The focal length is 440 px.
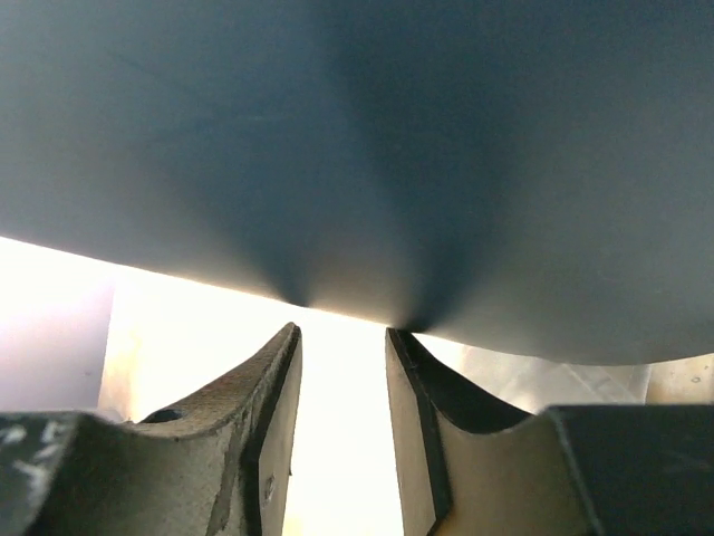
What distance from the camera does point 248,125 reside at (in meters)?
0.07

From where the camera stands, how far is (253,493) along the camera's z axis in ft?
0.25

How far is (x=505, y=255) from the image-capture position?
8.2cm

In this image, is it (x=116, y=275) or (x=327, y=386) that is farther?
(x=116, y=275)

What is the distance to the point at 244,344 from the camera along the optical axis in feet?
1.19

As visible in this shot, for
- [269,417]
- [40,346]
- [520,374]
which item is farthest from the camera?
[40,346]

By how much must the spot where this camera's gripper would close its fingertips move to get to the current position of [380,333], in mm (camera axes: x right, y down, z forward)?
(18, 17, 114)

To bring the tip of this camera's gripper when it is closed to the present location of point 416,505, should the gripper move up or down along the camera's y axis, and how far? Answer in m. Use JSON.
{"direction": "down", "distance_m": 0.028}

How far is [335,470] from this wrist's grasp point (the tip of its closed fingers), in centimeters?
16.4

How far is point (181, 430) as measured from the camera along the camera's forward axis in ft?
0.20

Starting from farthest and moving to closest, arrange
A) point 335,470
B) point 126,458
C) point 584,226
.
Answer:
1. point 335,470
2. point 584,226
3. point 126,458

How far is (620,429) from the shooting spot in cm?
3.4

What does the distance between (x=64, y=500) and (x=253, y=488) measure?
4.9cm

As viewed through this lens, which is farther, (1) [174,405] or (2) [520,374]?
(2) [520,374]

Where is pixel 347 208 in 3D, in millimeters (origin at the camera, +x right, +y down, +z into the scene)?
(-2, -11, 74)

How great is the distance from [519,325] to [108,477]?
98 mm

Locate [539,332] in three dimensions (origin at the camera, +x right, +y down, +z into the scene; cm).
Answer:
(4.8, 1.6, 11.5)

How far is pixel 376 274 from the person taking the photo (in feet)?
0.31

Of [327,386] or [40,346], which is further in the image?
[40,346]

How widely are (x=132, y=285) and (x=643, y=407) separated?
619 millimetres

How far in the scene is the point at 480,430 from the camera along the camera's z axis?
0.210 feet

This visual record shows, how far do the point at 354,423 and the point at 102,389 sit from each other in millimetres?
484

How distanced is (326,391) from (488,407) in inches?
8.75

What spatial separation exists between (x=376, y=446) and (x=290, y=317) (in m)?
0.12

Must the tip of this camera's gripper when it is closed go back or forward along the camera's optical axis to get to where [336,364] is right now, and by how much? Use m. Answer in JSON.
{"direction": "forward", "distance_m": 0.137}

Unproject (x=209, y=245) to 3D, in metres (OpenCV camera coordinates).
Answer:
(-0.031, -0.006, 0.092)

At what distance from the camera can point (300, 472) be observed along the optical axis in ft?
0.97
